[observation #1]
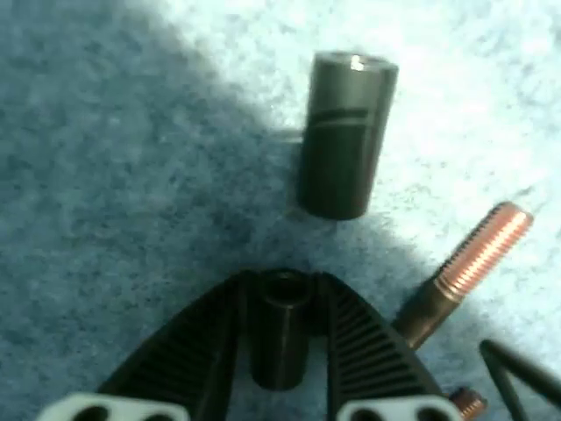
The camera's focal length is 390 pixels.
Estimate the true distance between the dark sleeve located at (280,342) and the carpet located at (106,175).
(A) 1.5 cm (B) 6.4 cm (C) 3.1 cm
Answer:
(B)
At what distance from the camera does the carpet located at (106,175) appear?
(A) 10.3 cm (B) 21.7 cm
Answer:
(A)
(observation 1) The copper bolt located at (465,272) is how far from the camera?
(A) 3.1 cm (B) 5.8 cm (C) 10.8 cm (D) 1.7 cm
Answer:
(C)
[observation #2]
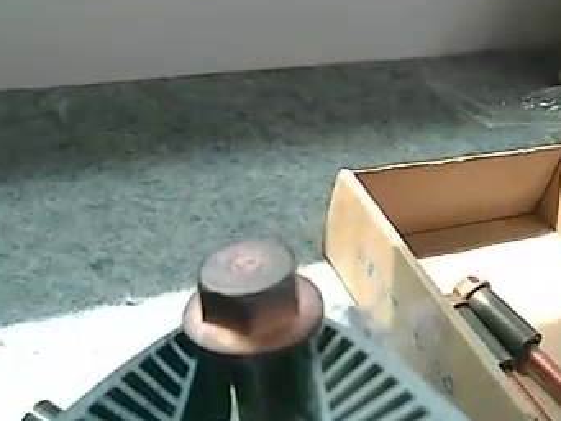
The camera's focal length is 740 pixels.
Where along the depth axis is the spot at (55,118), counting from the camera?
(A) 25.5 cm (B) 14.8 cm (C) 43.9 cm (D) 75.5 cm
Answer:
(C)
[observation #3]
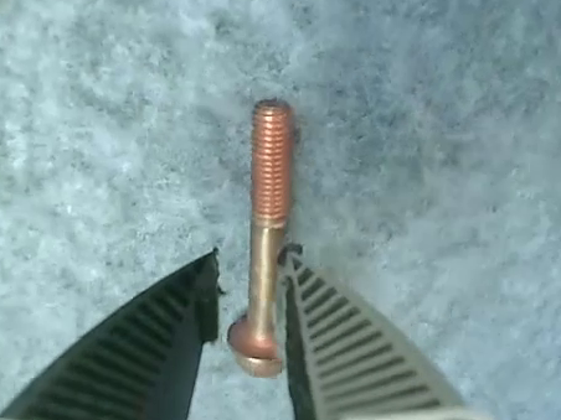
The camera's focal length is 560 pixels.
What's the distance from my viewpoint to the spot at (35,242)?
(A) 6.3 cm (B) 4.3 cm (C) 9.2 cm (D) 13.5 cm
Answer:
(D)
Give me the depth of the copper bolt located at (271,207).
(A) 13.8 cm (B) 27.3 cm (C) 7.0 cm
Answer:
(A)
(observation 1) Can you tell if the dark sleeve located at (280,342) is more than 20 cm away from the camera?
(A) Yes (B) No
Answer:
(B)
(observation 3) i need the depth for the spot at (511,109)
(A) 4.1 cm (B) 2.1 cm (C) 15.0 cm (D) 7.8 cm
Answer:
(C)
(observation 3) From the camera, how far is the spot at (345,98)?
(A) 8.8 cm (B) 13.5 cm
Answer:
(B)
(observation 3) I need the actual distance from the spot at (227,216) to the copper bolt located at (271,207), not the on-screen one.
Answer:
1.3 cm
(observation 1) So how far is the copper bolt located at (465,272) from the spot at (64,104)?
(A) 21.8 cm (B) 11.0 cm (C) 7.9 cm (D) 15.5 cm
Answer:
(B)
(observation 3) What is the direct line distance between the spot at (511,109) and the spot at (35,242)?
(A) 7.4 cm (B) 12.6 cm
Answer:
(B)
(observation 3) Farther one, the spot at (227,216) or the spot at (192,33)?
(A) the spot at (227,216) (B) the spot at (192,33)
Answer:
(A)
